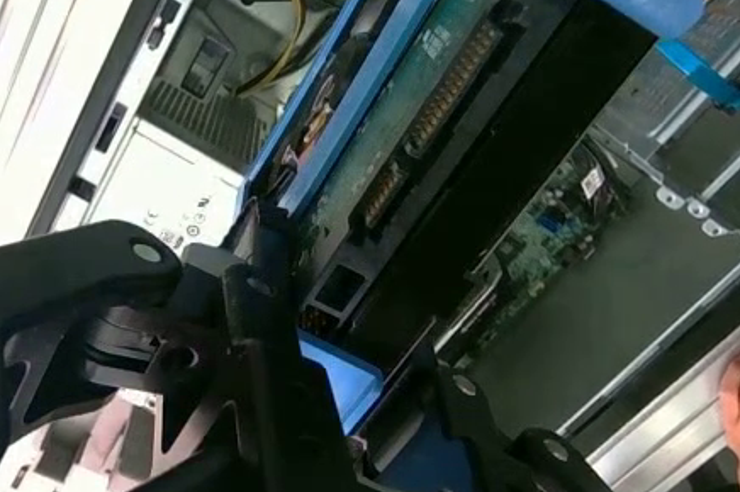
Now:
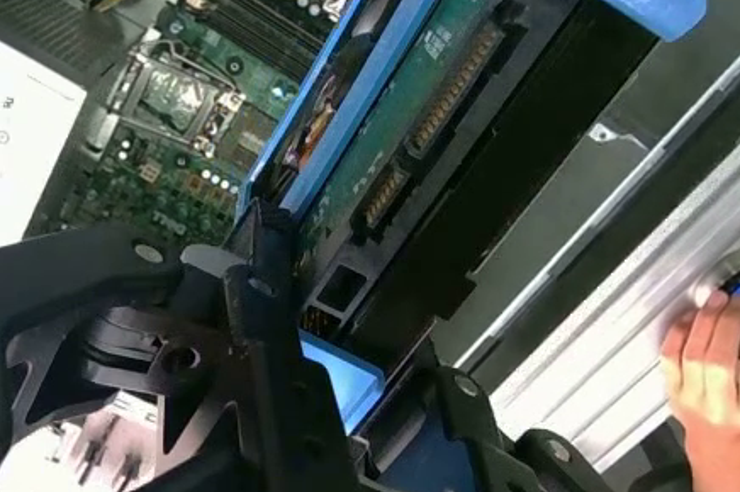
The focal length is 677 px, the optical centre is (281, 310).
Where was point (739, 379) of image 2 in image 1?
out of view
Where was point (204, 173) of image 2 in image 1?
hidden
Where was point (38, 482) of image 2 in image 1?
out of view
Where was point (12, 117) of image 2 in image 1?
[203, 214]
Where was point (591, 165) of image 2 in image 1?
[690, 246]
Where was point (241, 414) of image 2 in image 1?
on the gripper
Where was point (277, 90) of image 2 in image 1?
hidden
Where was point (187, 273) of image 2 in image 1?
on the gripper
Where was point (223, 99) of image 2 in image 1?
hidden
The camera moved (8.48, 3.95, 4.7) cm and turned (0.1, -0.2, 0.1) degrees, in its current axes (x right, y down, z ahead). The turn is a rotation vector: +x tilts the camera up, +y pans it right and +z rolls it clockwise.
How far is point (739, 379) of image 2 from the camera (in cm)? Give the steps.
Same point in image 1: out of view, so can't triangulate
Depth by eye ≈ 50.0 cm
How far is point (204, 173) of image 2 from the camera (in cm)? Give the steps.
Same point in image 1: hidden, so can't triangulate
Depth by eye ≈ 46.2 cm
